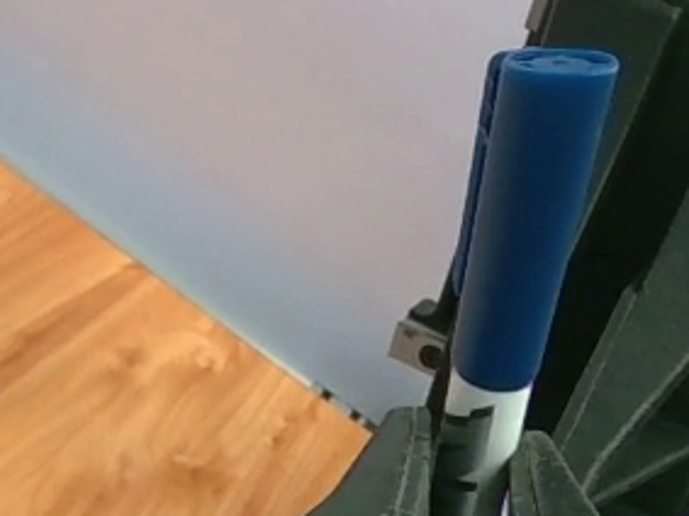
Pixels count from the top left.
Check whether the distance from the camera to the surface at <217, 405> exceeds 60 inches.
A) Yes B) No
B
distance from camera to the surface at <519, 366>?
A) 2.8 inches B) 13.9 inches C) 8.2 inches D) 4.8 inches
D
Who is nearer to the camera, the surface at <247, 329> or the surface at <37, 470>?
A) the surface at <247, 329> B) the surface at <37, 470>
B
Give the depth of the surface at <553, 71> relative to the camera.
A) 4.0 inches B) 7.3 inches
A
